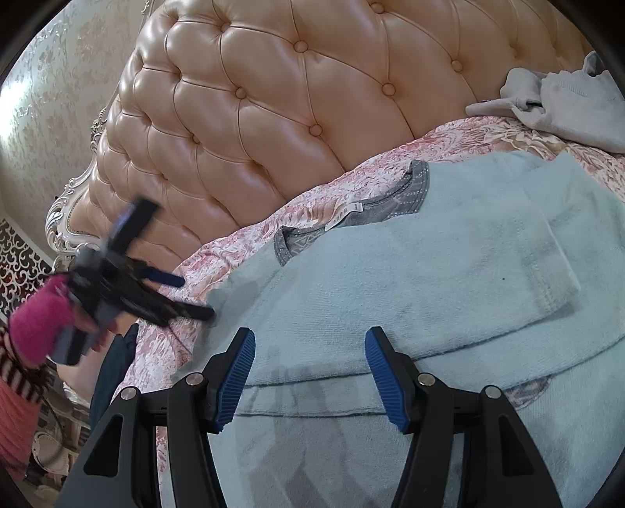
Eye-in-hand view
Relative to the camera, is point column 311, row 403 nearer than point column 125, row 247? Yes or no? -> yes
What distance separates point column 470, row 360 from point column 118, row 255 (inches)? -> Somewhere around 10.4 inches.
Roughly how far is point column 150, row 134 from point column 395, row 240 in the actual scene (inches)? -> Around 21.2 inches, point to point.
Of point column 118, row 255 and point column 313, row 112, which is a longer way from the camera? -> Point column 313, row 112 is further away.
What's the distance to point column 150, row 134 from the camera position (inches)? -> It's roughly 14.9 inches from the lens.
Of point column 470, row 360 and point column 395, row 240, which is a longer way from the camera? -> That would be point column 395, row 240.
